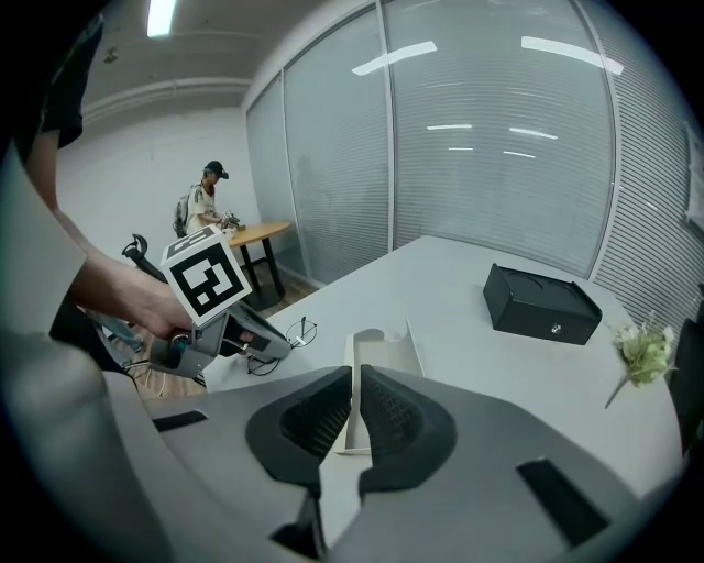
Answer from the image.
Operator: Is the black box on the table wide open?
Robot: No, the black box is closed.
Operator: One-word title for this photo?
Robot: Workspace
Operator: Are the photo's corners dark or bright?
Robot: The corners are dark, as the round fisheye view leaves them black.
Operator: Does the surface at (x=493, y=327) appear deeper in the image than the surface at (x=277, y=304)?
Robot: no
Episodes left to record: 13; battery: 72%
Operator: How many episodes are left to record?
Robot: There are 13 episodes left to record.
Operator: Compute the depth of the desk at (x=463, y=275) in camera coordinates. Round it. Don't use digits.
Robot: forty-six centimetres
